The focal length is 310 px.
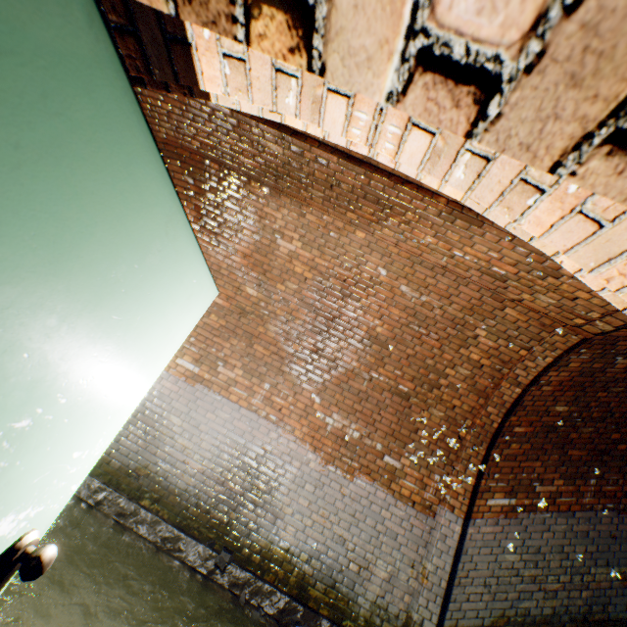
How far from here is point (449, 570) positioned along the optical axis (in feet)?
13.0

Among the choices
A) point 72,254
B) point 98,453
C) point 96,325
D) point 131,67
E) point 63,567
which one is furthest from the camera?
point 63,567

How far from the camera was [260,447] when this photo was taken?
4.50 metres

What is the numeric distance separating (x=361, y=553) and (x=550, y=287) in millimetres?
3989

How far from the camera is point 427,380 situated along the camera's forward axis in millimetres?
4680

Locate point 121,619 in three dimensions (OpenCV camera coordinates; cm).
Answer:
(-180, 288, 295)

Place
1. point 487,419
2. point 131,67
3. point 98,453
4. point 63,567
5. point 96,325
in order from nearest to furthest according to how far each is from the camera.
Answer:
point 96,325 → point 131,67 → point 98,453 → point 63,567 → point 487,419

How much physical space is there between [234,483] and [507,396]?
3988mm

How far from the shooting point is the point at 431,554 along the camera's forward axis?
4.03m

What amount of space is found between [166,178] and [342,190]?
9.77 ft

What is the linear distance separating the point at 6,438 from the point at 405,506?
15.8 feet

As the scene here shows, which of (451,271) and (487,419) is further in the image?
(487,419)

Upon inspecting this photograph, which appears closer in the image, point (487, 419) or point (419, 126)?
point (419, 126)

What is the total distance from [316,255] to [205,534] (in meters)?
4.00

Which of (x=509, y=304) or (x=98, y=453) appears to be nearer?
(x=98, y=453)

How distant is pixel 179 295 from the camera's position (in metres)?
1.08

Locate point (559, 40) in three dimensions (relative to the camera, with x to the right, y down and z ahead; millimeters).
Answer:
(232, -257, 296)

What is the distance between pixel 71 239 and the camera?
0.61 meters

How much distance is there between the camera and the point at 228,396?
15.5ft

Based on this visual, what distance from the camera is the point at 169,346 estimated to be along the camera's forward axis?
1180mm

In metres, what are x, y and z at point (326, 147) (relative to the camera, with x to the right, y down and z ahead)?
(0.13, -1.69, 3.19)

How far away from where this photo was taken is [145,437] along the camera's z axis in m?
4.42

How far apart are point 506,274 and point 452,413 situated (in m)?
2.29
